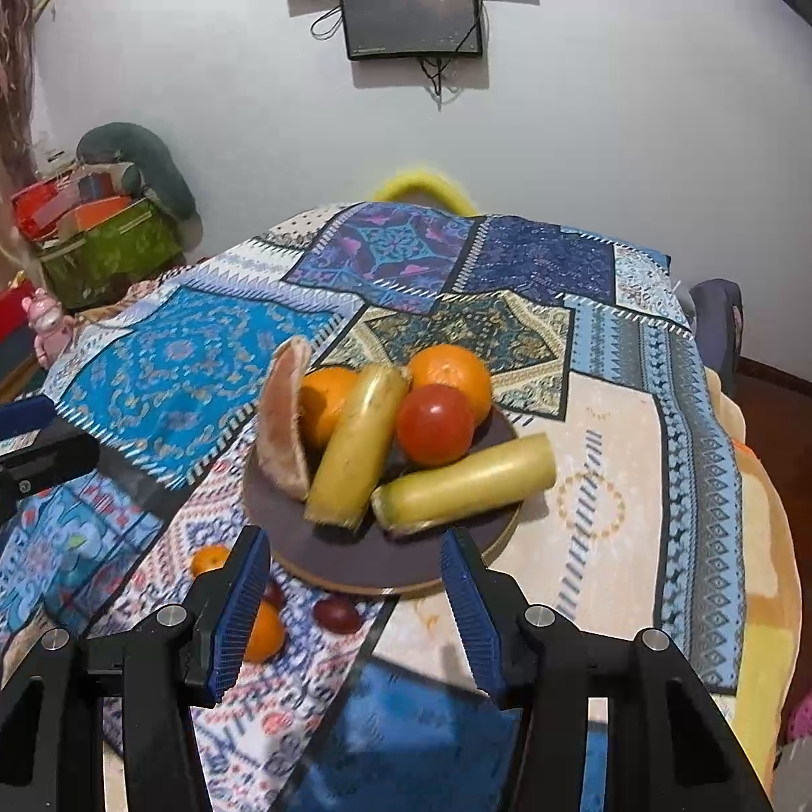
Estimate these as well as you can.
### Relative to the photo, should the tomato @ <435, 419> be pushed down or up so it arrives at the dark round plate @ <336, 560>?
down

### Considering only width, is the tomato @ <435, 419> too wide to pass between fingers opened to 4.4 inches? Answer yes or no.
no

